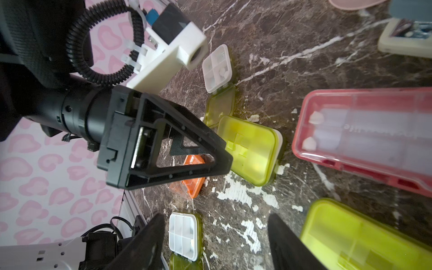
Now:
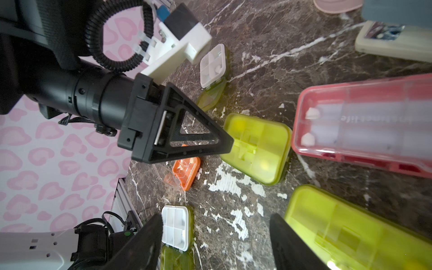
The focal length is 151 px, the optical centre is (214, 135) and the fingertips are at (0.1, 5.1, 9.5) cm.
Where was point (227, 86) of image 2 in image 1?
[234, 89]
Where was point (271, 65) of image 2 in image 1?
[281, 67]
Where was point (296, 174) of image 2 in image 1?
[312, 185]
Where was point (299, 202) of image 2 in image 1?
[317, 217]
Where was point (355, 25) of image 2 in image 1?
[376, 22]
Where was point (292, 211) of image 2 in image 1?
[309, 227]
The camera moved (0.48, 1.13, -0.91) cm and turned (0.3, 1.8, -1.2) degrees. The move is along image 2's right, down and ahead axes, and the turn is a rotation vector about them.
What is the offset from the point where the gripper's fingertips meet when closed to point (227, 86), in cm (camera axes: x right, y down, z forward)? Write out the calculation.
Same point in image 1: (234, 89)
Lens distortion: small
Without the rotation = (234, 89) rotated by (-0.3, -1.8, 1.2) degrees = (230, 90)
Disparity in y = 90 − 86 = 4 px, too small to triangulate
Depth ≈ 27.9 cm
Right of the camera ≈ 2.5 cm
Down from the camera ≈ -8.5 cm
Offset = (right, down, depth) − fingertips = (2.5, -8.5, 27.9) − (0.1, 5.1, 9.5) = (2.4, -13.6, 18.4) cm
Between the fingers? no
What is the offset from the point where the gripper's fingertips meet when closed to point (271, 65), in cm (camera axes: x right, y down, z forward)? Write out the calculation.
Same point in image 1: (281, 67)
Lens distortion: small
Without the rotation = (281, 67) rotated by (-0.3, -1.8, 1.2) degrees = (277, 70)
Disparity in x = 277 − 271 = 6 px, too small to triangulate
Depth ≈ 22.1 cm
Right of the camera ≈ 8.4 cm
Down from the camera ≈ -9.6 cm
Offset = (right, down, depth) − fingertips = (8.4, -9.6, 22.1) − (0.1, 5.1, 9.5) = (8.3, -14.7, 12.6) cm
Between the fingers? no
